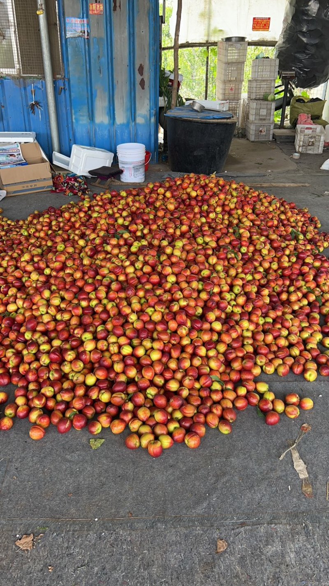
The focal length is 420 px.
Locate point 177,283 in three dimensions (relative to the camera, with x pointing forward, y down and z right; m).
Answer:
(3.05, -0.07, 0.10)

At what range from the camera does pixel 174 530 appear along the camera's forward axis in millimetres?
1959

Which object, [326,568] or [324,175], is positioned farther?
[324,175]

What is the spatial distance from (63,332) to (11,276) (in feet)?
2.97

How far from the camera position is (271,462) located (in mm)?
2279

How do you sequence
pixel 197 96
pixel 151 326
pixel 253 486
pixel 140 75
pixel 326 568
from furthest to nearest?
pixel 197 96
pixel 140 75
pixel 151 326
pixel 253 486
pixel 326 568

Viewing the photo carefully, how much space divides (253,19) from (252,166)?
592 centimetres

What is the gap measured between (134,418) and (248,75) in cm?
1418

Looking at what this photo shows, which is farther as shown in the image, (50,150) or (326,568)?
(50,150)

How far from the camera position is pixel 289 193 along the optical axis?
637 centimetres

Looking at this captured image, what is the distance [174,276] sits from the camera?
3.03 meters

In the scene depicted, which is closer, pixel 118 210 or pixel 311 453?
pixel 311 453

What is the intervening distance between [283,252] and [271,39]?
10.4 meters

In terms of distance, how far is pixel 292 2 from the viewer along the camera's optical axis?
10328 mm

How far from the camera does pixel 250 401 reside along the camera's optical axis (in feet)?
8.51

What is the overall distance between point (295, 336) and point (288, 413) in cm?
65

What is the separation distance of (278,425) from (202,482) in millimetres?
611

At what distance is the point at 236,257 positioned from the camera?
3422 mm

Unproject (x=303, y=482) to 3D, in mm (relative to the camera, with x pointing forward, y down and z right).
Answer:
(2164, 971, 711)

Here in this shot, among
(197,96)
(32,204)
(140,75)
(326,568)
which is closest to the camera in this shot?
(326,568)

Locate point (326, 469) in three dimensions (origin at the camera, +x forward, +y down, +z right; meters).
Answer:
(2.24, 0.93, 0.86)

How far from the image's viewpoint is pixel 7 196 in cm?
607

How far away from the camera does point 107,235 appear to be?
372cm
